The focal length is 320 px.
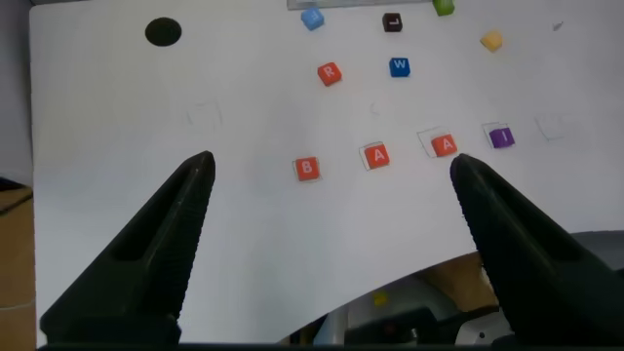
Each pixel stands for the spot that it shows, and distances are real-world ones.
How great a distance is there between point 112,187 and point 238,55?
0.28m

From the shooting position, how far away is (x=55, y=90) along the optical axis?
47.5 centimetres

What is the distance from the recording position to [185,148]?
47.2 cm

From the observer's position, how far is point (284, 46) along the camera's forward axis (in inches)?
21.45

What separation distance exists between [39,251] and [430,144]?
1.933 feet

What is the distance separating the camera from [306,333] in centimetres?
43.0

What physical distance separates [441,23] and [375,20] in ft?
0.43

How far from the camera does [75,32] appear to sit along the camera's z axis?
507 millimetres

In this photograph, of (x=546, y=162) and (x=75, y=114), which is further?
(x=546, y=162)

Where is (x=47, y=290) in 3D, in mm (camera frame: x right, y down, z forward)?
(-330, 147, 396)

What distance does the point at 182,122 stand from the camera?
48.4 centimetres

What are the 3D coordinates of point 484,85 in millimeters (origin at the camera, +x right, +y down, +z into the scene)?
(326, -164, 573)

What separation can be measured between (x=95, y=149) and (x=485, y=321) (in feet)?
2.02

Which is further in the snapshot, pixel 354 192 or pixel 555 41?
pixel 555 41

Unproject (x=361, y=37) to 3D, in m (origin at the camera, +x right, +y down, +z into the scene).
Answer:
(0.100, -0.249, 0.570)

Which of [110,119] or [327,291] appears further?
[110,119]

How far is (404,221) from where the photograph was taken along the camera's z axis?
480mm

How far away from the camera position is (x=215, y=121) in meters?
0.49

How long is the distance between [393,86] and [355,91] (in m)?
0.07

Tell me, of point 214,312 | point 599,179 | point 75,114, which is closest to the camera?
point 214,312

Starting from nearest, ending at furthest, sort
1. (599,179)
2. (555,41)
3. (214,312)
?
(214,312)
(599,179)
(555,41)

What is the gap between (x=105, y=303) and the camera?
6.5 cm

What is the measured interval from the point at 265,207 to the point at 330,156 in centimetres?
12.8
